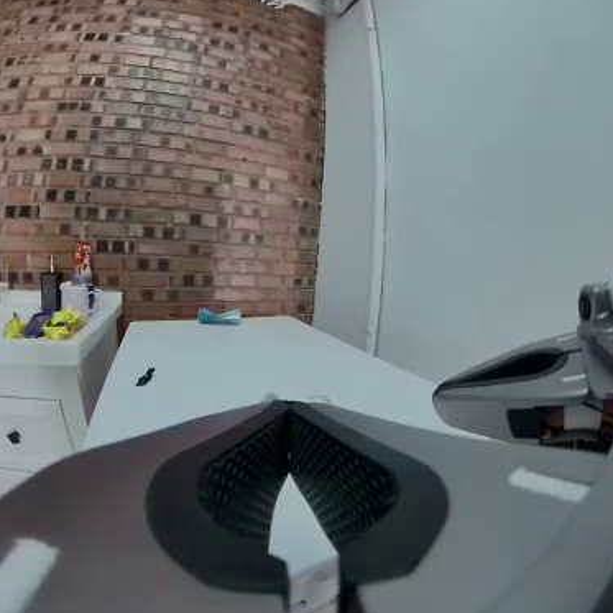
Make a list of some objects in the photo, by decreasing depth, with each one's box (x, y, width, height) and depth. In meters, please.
white cup: [61, 281, 31, 36]; 0.617 m
yellow cloth: [43, 307, 39, 33]; 0.455 m

